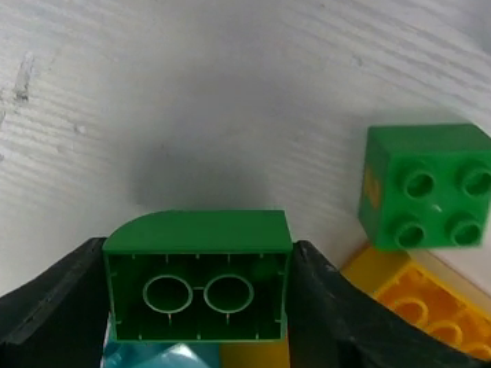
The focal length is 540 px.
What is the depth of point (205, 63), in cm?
14.4
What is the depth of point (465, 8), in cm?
14.0
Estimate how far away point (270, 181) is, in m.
0.16
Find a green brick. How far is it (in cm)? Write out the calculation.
Position in the image: (431, 176)
Endpoints: (431, 125), (431, 247)
Apparent span = 247 - 125 = 122 px
Real span ~ 3.4 cm
Depth = focal length * real span / apparent span = 540 * 3.4 / 122 = 15.0 cm
